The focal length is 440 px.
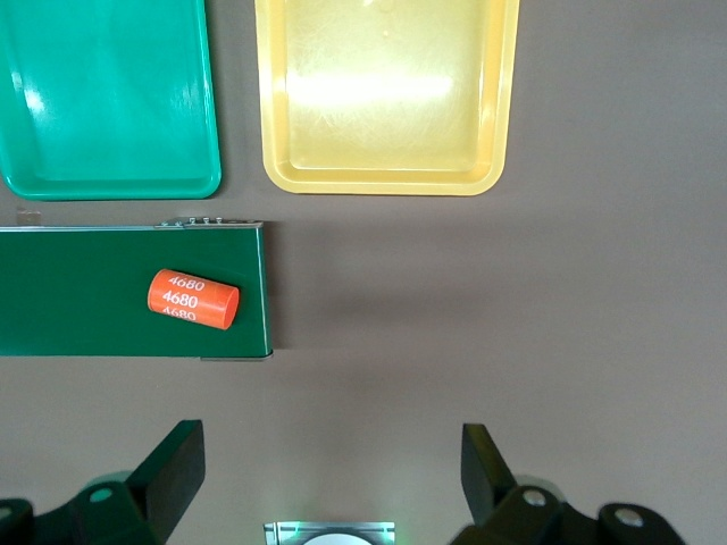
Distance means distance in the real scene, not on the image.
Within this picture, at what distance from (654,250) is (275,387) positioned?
1.675 ft

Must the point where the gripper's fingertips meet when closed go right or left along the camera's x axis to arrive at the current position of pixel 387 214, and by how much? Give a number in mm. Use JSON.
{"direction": "right", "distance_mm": 36}

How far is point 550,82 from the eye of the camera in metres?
0.478

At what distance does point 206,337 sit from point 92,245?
0.157 m

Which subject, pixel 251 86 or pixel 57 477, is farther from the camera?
pixel 57 477

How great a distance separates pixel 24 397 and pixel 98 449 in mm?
122

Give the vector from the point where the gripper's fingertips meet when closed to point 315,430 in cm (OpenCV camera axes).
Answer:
(-6.0, 15.9, 44.8)

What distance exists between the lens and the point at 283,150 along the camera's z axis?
1.632ft

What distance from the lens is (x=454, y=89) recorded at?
481 mm

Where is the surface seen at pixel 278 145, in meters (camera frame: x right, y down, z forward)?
(-0.097, -0.143, 0.488)

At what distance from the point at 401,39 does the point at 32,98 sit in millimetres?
423

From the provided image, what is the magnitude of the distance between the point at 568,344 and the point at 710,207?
22.9cm

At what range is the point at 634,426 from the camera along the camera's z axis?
598 millimetres

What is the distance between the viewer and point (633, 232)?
1.713ft

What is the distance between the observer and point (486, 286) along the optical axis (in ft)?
1.792

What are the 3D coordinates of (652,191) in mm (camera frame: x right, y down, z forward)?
(334, -97, 508)

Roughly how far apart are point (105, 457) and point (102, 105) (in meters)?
0.486

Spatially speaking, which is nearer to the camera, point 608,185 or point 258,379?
point 608,185

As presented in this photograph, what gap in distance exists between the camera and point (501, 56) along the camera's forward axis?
0.451 metres

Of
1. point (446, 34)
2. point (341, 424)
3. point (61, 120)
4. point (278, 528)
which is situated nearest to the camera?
point (446, 34)

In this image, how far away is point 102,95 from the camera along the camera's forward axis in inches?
19.41

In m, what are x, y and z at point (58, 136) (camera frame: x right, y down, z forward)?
(-0.359, -0.160, 0.507)

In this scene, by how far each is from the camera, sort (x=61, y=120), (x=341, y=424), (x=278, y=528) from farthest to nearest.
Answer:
1. (x=278, y=528)
2. (x=341, y=424)
3. (x=61, y=120)

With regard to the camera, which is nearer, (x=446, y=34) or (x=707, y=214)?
(x=446, y=34)

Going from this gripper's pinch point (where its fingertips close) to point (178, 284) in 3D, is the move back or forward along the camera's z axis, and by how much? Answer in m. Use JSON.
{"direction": "forward", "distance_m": 0.310}

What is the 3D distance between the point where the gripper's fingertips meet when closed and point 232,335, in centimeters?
36.8

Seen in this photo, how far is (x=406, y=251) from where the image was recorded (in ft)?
1.757
